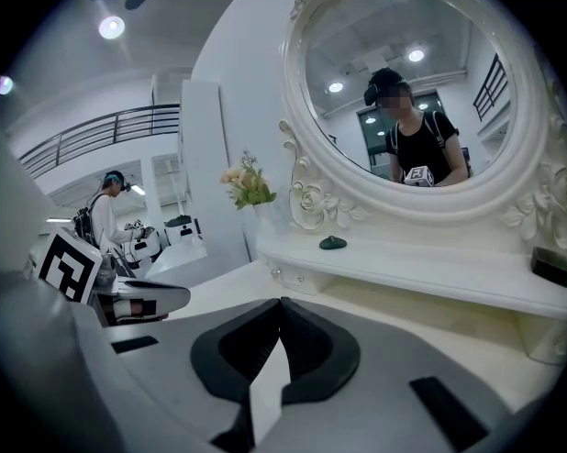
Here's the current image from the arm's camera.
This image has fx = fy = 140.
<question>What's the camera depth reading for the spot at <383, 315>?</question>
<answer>About 0.169 meters</answer>
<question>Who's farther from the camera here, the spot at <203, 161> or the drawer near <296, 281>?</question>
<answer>The spot at <203, 161></answer>
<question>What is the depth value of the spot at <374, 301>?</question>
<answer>About 0.203 meters</answer>
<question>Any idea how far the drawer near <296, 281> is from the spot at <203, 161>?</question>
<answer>About 0.777 meters</answer>
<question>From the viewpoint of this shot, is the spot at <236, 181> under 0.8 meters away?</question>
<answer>Yes</answer>
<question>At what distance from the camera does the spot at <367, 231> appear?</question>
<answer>About 0.253 meters</answer>
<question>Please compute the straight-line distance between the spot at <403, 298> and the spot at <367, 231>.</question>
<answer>About 0.142 meters</answer>
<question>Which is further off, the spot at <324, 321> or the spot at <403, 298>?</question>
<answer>The spot at <403, 298></answer>
